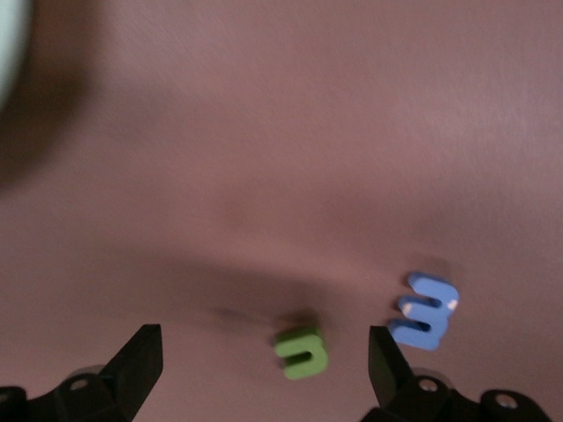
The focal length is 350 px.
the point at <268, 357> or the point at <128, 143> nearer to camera the point at <128, 143>
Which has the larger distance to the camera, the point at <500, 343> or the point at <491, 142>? the point at <500, 343>
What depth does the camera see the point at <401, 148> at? approx. 156 millimetres
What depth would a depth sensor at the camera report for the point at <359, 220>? approx. 165 millimetres
